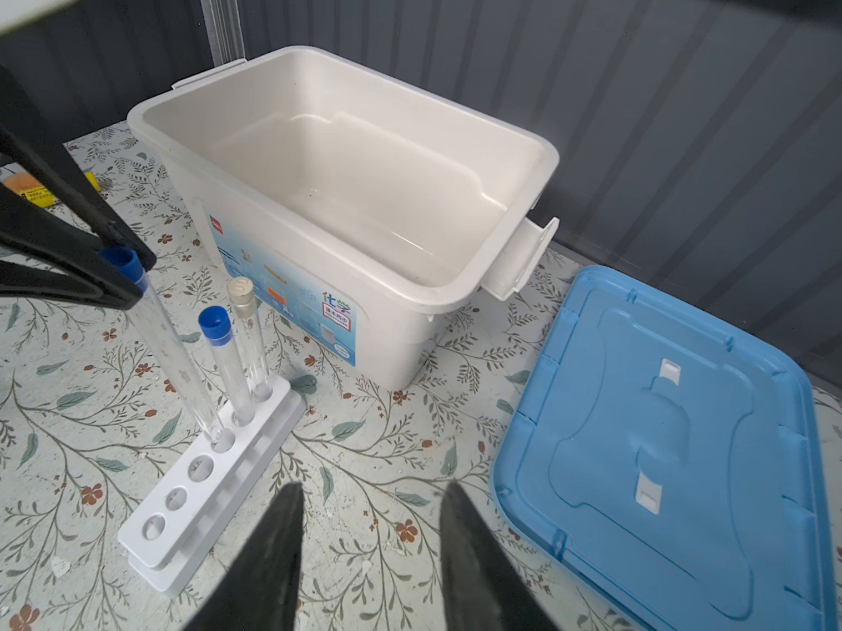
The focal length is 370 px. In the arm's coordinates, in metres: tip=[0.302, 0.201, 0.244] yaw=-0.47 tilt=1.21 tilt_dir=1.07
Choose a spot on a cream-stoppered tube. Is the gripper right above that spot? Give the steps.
Cream-stoppered tube: pixel (251, 340)
Spot straight below the gripper: (339, 601)
Gap right in the image: about -0.069 m
Gap up in the image: about 0.121 m
Image right, in the arm's axes = (cos(yaw), sin(yaw)) = (cos(-0.47), sin(-0.47)) = (0.892, -0.453)
Image up, in the arm's axes = (-sin(yaw), cos(yaw)) = (0.453, 0.892)
Move = gap right * image right + gap up * image up = -0.069 * (0.892, -0.453) + 0.121 * (0.453, 0.892) = (-0.007, 0.139) m
New position = tip + move = (0.302, 0.201) + (-0.007, 0.139) = (0.295, 0.340) m
Length of the move = sqrt((-0.007)^2 + 0.139^2) = 0.139 m
Lined up (within 0.02 m)? 0.139 >= 0.02, so no
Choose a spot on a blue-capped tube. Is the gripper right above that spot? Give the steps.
Blue-capped tube: pixel (226, 369)
Spot straight below the gripper: (339, 601)
Gap right in the image: about -0.081 m
Gap up in the image: about 0.099 m
Image right, in the arm's axes = (cos(yaw), sin(yaw)) = (cos(-0.47), sin(-0.47)) = (0.892, -0.453)
Image up, in the arm's axes = (-sin(yaw), cos(yaw)) = (0.453, 0.892)
Move = gap right * image right + gap up * image up = -0.081 * (0.892, -0.453) + 0.099 * (0.453, 0.892) = (-0.027, 0.125) m
New position = tip + move = (0.302, 0.201) + (-0.027, 0.125) = (0.275, 0.326) m
Length of the move = sqrt((-0.027)^2 + 0.125^2) = 0.128 m
Lined up (within 0.02 m)? 0.128 >= 0.02, so no
